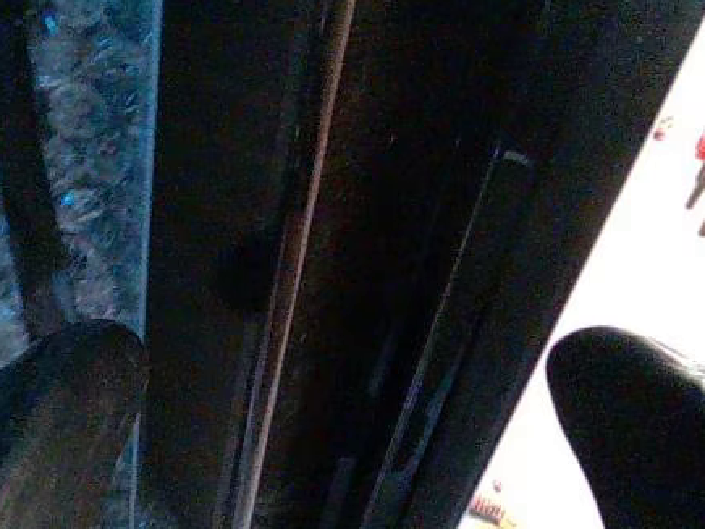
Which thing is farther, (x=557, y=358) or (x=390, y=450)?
(x=390, y=450)

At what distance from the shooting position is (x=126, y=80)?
9.3cm

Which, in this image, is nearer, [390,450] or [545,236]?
[545,236]

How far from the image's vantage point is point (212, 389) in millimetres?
111

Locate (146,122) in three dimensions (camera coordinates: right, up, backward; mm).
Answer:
(-30, 21, -94)

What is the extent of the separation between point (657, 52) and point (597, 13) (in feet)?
0.036

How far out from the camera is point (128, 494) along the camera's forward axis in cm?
12.5

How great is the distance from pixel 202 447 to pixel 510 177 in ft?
0.238

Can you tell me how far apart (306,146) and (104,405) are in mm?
46

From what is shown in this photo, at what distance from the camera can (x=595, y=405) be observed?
9.2 centimetres

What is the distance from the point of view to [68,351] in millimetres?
77

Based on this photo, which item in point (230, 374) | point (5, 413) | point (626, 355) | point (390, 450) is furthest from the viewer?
point (390, 450)

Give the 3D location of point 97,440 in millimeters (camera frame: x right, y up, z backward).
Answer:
(-31, -22, -76)

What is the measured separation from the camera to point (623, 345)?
0.297 ft

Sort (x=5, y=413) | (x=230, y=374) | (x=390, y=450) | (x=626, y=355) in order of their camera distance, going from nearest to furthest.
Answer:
(x=5, y=413)
(x=626, y=355)
(x=230, y=374)
(x=390, y=450)

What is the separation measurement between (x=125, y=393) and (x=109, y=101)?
0.141ft

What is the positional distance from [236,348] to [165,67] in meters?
0.047

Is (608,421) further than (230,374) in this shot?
No

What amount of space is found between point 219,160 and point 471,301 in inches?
2.23

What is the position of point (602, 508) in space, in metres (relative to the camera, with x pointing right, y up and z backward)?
(0.033, -0.033, -0.089)

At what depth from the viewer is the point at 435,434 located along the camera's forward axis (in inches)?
5.55

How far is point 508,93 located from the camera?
10.2 centimetres

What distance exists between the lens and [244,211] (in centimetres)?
9.7
